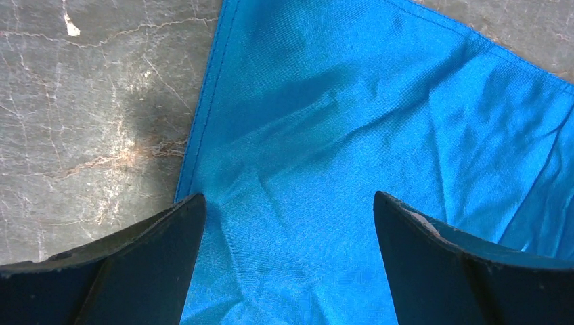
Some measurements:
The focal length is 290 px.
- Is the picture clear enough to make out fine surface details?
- Yes, it's fairly sharp, and fine cracks and stitching are visible.
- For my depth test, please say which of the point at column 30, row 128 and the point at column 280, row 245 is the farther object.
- Seen from the camera, of the point at column 30, row 128 and the point at column 280, row 245 the further one is the point at column 280, row 245.
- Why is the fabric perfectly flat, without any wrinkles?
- It isn't flat; it has wrinkles.
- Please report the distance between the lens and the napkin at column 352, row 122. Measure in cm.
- Seen from the camera, the napkin at column 352, row 122 lies at a depth of 16.1 centimeters.
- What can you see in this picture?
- A blue cloth on a cracked grey surface, with two dark gripper fingers at the bottom.
